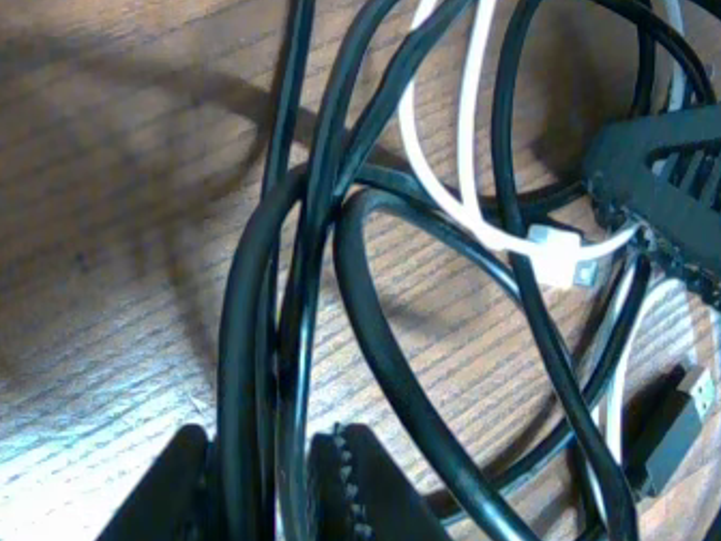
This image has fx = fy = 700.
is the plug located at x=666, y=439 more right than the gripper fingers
Yes
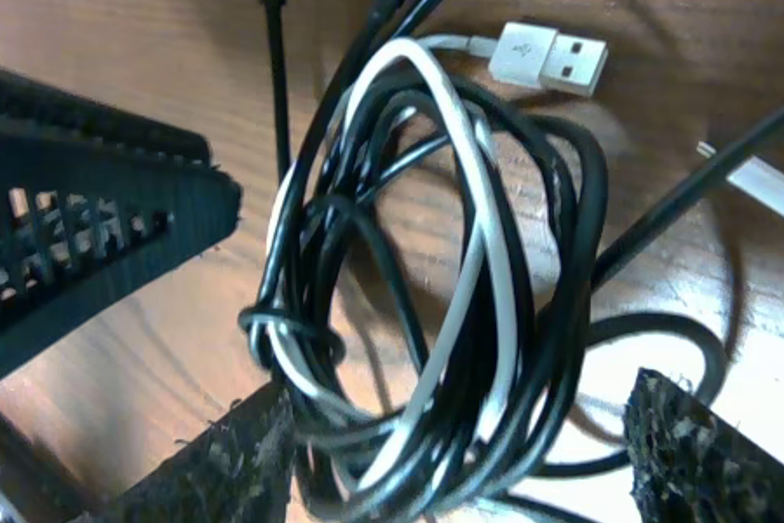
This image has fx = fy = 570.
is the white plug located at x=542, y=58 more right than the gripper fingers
Yes
